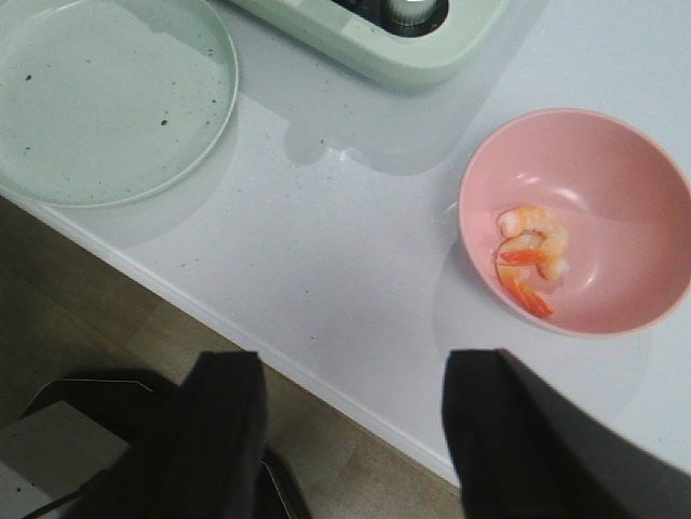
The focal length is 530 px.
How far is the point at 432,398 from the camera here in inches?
12.58

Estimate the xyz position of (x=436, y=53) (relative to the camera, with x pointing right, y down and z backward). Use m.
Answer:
(0.057, -0.117, -0.324)

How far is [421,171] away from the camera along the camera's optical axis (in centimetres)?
36.5

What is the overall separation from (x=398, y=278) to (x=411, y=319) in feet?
0.090

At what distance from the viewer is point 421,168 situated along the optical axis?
0.366 metres

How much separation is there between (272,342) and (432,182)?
0.151 m

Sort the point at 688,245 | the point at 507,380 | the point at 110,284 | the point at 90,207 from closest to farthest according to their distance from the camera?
the point at 507,380
the point at 688,245
the point at 90,207
the point at 110,284

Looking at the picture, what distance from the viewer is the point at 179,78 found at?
0.374 meters

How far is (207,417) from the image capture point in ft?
0.288

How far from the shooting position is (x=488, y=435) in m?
0.086

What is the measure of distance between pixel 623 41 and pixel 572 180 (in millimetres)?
142

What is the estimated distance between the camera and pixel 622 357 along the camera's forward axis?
332mm

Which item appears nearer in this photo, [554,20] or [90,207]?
[90,207]

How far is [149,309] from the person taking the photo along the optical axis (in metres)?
1.104

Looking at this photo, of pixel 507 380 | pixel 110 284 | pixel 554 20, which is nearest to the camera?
pixel 507 380

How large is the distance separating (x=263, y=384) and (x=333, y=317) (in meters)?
0.224

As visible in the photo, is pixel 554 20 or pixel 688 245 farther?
pixel 554 20

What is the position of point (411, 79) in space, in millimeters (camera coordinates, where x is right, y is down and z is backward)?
(43, -104, -332)

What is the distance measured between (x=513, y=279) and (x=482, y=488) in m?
0.255

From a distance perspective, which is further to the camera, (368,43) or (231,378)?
(368,43)

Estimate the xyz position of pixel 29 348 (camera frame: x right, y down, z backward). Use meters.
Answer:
(-0.627, 0.204, -1.076)

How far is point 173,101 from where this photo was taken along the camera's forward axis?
36.9 cm

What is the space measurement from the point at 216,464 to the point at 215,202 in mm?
289
